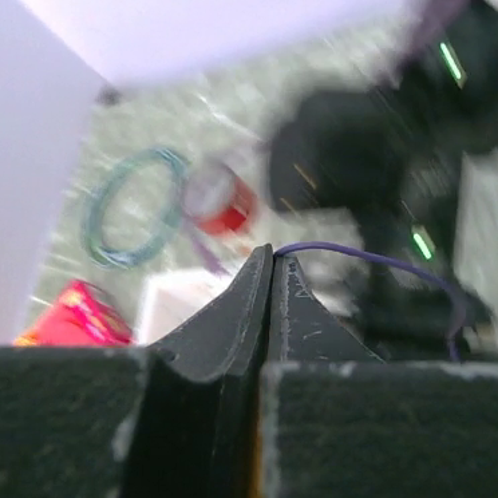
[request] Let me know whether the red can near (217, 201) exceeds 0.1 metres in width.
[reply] nope
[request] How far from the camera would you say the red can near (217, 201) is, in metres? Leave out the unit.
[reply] 0.500
